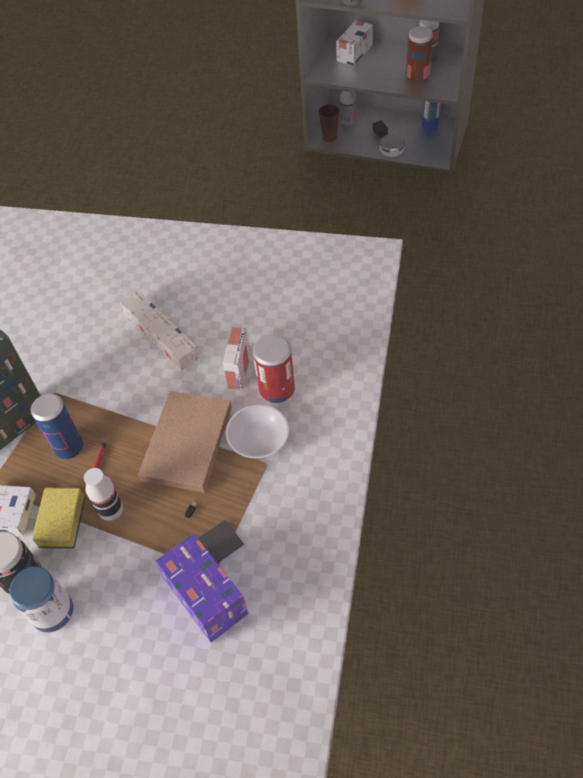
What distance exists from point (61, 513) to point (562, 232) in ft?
6.227

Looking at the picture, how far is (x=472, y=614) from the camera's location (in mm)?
1922

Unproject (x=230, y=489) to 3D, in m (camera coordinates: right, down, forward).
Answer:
(-0.103, 0.170, 1.388)

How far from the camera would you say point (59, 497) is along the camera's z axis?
53.61 inches

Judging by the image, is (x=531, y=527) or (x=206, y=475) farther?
(x=531, y=527)

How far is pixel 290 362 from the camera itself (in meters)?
1.413

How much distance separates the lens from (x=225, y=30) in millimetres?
3366

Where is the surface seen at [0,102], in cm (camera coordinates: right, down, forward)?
(-112.5, -110.5, 317.9)

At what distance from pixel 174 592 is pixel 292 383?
0.419 metres

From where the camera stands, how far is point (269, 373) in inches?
55.35

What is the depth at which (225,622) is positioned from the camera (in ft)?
4.010

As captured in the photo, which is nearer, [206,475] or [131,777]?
[131,777]

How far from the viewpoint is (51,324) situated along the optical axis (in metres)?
1.625

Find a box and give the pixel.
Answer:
[160, 330]

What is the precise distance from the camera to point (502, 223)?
8.666 feet

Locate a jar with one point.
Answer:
(41,599)

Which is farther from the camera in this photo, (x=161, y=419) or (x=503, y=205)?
(x=503, y=205)

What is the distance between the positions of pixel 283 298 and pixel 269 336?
0.750 feet

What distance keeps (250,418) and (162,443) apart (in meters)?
0.160
